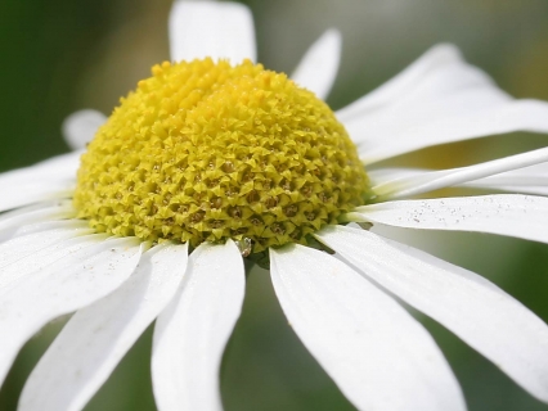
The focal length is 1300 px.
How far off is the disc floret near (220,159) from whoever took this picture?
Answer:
6.5 cm.
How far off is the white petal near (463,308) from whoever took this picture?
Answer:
5.6 cm.
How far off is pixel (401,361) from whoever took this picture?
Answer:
5.3 cm.
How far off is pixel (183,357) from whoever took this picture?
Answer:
5.4 cm.
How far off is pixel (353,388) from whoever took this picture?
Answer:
5.2 cm.
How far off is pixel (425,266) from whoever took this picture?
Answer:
6.0 cm.
